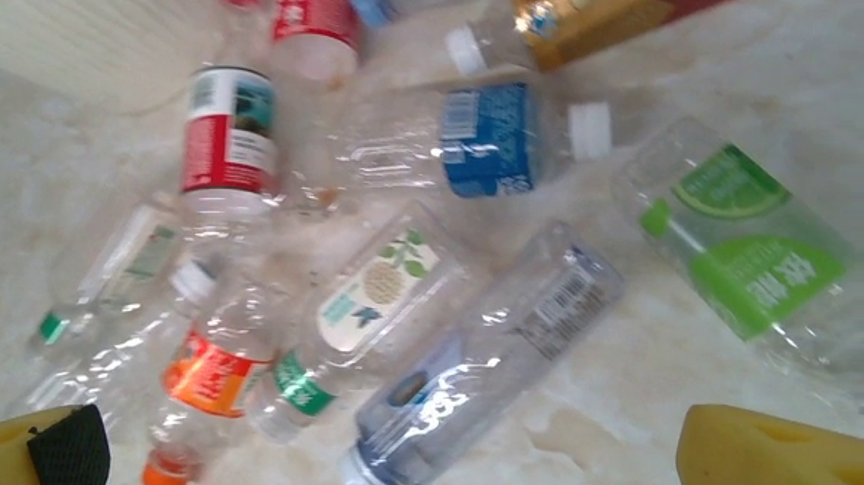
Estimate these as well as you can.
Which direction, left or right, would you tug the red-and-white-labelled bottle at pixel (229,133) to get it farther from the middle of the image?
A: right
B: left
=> B: left
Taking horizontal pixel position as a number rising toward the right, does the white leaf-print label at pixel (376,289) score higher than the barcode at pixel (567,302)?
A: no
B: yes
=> A: no
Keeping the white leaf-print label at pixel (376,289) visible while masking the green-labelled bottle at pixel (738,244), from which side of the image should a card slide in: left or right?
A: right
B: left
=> A: right
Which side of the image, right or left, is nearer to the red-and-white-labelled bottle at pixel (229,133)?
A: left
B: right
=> A: left
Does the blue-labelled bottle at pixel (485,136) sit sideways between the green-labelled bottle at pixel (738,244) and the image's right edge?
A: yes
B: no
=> B: no
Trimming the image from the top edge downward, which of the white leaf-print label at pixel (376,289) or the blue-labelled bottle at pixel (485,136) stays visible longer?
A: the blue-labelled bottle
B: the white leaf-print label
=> B: the white leaf-print label
